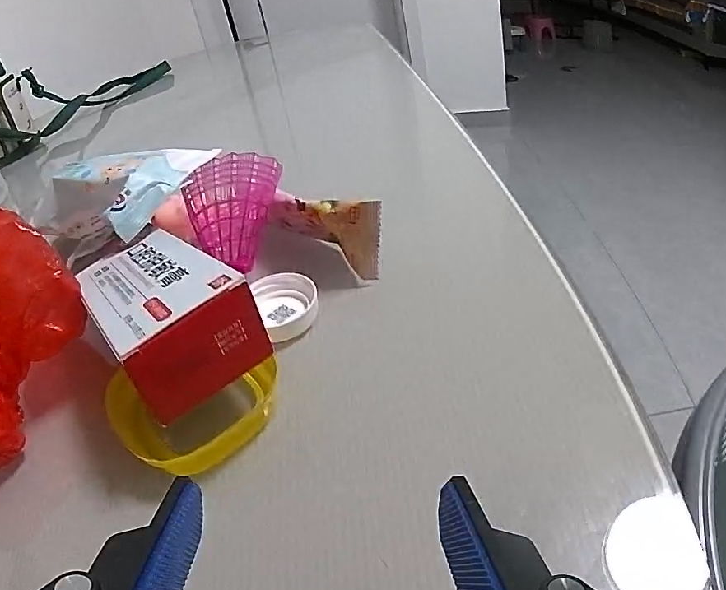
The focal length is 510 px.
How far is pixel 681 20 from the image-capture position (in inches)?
126.12

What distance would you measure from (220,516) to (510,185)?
1830 mm

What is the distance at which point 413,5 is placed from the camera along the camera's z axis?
196.2 cm

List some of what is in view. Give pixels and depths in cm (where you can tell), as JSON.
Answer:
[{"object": "white cap", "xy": [286, 306], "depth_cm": 24.9}, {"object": "yellow ring", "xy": [188, 462]}, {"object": "orange snack wrapper", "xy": [342, 228], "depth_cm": 24.7}]

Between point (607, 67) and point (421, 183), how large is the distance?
3590 mm

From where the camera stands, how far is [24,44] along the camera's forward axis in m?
1.062

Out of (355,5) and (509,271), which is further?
(355,5)

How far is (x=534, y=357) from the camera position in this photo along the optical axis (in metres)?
0.208

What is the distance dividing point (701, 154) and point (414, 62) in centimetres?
141.9

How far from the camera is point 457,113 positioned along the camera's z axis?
91.13 inches

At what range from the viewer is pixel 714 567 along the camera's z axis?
0.136 metres

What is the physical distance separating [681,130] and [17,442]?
2.870 m

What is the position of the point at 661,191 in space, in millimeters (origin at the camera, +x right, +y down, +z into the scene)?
(1168, -446, 1717)

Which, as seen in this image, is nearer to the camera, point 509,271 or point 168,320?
point 168,320

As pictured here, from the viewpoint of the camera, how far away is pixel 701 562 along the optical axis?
126 millimetres

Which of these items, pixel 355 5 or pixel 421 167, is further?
pixel 355 5

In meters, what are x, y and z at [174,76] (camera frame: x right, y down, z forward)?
(-0.334, -0.418, 0.833)

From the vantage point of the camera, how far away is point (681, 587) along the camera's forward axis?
0.399 feet
